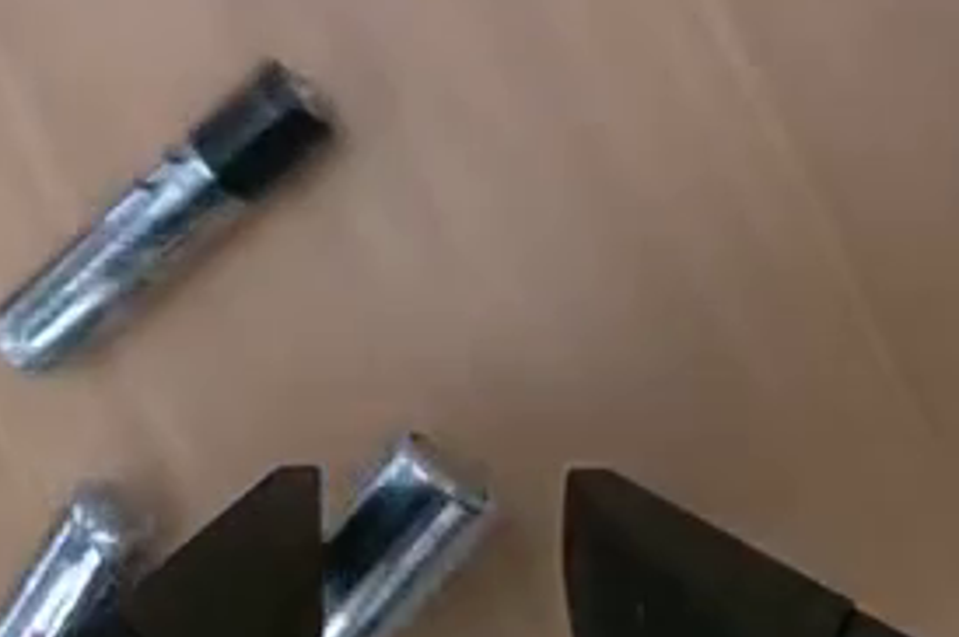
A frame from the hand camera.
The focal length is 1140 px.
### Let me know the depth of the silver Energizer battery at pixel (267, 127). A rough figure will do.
around 0.11 metres

